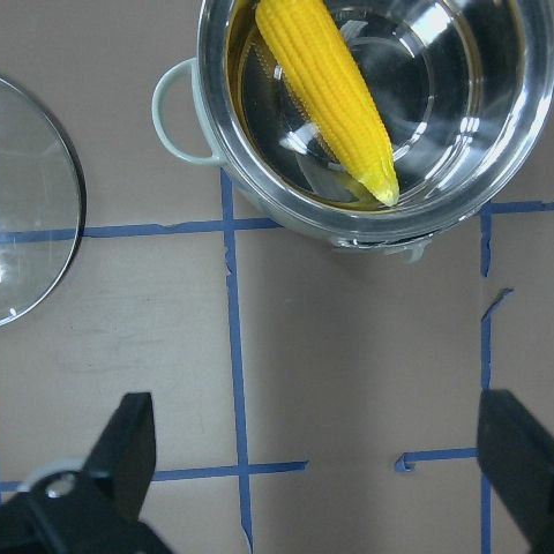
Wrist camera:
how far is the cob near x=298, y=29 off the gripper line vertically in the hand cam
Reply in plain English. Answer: Just 6.5 in up.
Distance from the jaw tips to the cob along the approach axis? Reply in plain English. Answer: Something like 10.7 in.
